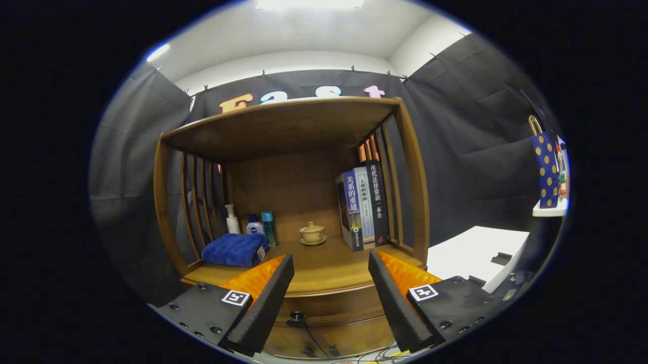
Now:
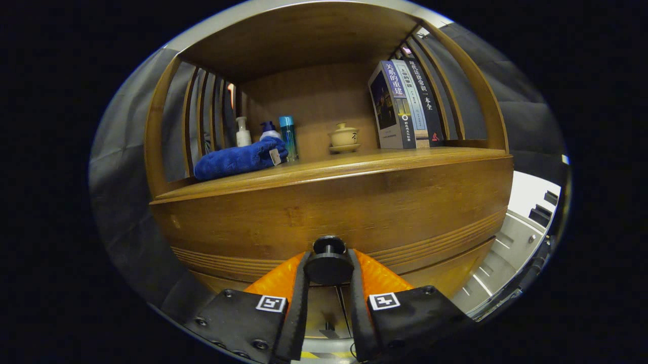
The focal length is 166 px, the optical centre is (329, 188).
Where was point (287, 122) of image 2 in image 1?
[268, 218]
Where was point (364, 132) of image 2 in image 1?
[330, 223]
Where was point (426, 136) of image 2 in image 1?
[373, 240]
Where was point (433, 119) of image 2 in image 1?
[380, 224]
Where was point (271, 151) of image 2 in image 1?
[258, 251]
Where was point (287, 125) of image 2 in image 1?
[268, 220]
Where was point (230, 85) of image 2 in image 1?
[217, 167]
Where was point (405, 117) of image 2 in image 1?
[356, 230]
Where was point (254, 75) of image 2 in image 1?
[238, 158]
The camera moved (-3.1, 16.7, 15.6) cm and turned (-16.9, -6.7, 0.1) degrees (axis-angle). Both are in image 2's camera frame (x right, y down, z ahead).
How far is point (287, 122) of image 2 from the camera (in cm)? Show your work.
Match in image 1: (268, 218)
Lens distortion: too large to triangulate
Depth by eye ≈ 44.3 cm
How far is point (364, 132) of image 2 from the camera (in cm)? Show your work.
Match in image 1: (330, 223)
Lens distortion: too large to triangulate
Depth by eye ≈ 50.5 cm
